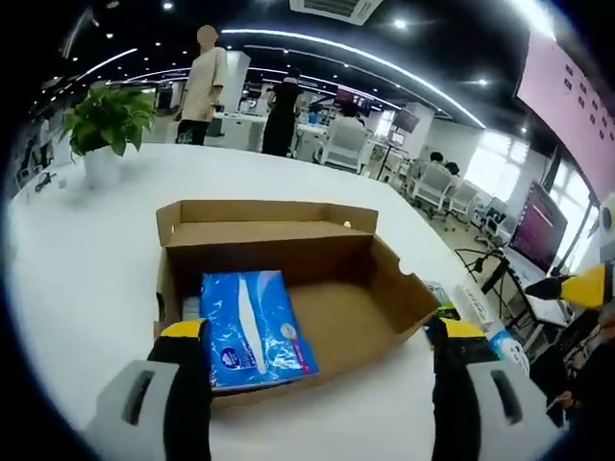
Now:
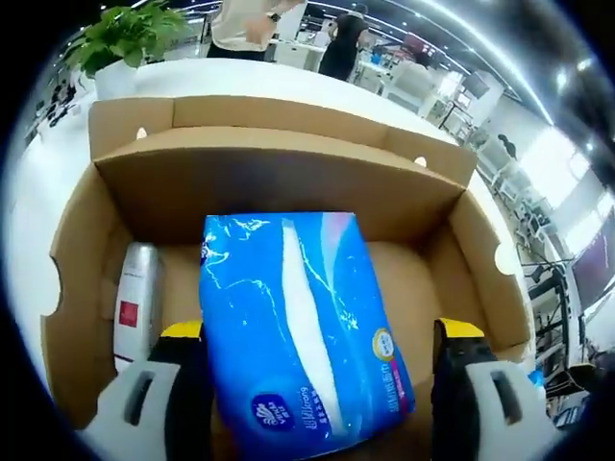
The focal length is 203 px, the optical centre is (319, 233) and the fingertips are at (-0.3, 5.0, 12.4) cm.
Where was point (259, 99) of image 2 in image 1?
[230, 201]
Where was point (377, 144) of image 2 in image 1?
[318, 218]
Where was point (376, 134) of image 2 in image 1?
[316, 211]
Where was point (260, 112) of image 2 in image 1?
[231, 210]
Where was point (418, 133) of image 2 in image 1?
[345, 205]
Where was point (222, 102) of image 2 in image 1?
[207, 204]
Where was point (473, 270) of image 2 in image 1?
[391, 279]
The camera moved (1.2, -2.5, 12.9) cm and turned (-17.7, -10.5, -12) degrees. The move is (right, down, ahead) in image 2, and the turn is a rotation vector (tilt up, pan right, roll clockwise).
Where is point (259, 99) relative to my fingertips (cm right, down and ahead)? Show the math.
Match in image 1: (230, 201)
Lens distortion: too large to triangulate
Depth by eye ≈ 19.1 cm
Right of the camera ≈ -7.0 cm
Down from the camera ≈ -15.6 cm
Offset = (right, down, depth) - fingertips = (-7.0, -15.6, 19.1) - (-0.3, 5.0, 12.4) = (-6.7, -20.6, 6.7) cm
If I closed now, would that point be between the fingertips? no
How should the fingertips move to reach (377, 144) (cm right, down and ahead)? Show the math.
Match in image 1: (318, 218)
Lens distortion: too large to triangulate
Depth by eye ≈ 25.9 cm
Right of the camera ≈ 8.1 cm
Down from the camera ≈ -12.6 cm
Offset = (right, down, depth) - fingertips = (8.1, -12.6, 25.9) - (-0.3, 5.0, 12.4) = (8.4, -17.6, 13.5) cm
If I closed now, would that point be between the fingertips? no
